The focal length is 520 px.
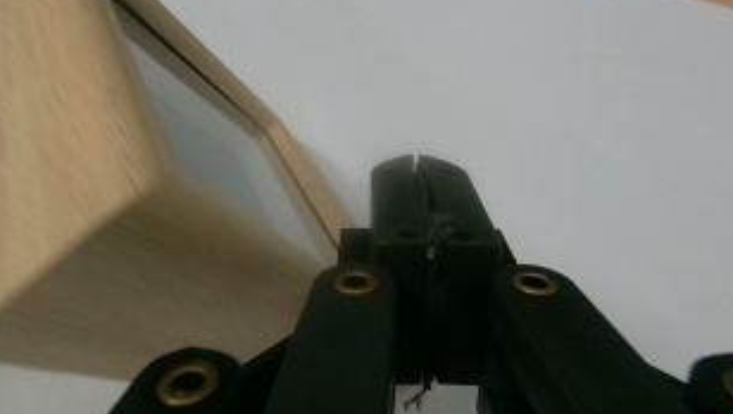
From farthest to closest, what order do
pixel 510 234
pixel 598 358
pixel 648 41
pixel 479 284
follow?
pixel 648 41, pixel 510 234, pixel 479 284, pixel 598 358

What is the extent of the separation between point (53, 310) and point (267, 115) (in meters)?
0.14

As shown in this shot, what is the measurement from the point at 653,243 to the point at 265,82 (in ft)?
0.61

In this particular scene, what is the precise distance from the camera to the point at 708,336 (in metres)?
0.17

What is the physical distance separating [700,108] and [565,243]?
0.10 m

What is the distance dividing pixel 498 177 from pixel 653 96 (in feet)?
0.29

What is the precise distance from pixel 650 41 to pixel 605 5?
3.6 cm

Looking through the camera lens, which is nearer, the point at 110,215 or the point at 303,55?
the point at 110,215

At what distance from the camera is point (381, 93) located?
0.809 ft

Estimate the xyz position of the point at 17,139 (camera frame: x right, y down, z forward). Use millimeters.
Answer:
(-50, -10, 73)

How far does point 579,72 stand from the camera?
0.25 meters

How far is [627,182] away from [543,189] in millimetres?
33

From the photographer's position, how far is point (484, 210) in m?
0.09

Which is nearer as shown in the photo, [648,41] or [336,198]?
[336,198]

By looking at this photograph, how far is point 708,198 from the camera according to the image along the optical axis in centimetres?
19.7

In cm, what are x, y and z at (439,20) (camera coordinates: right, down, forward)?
(4.0, -10.3, 28.0)

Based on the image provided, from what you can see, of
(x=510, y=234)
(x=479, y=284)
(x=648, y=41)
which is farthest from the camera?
(x=648, y=41)

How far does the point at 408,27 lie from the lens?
0.28m

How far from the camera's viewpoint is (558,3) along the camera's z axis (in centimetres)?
28.1

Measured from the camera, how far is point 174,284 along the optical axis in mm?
70

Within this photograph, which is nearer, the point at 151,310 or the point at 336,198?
the point at 151,310

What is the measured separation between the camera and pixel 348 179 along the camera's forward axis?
21.5 centimetres

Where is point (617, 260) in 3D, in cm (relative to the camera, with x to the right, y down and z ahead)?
(8.9, 1.9, 18.4)
